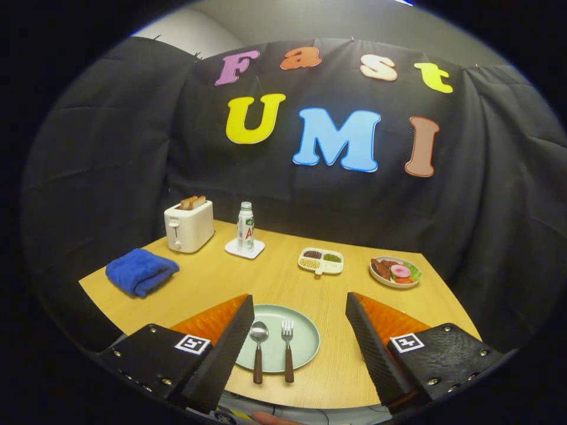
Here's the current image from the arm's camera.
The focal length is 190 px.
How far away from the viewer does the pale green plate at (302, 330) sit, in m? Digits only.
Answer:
0.335
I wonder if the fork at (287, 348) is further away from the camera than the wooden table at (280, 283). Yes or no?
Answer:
No
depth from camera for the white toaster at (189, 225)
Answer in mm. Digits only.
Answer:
601
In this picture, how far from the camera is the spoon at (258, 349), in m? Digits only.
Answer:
0.267
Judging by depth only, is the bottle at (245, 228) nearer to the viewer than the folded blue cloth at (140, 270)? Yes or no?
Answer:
No
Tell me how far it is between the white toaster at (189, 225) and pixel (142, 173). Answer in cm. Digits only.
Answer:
71.2
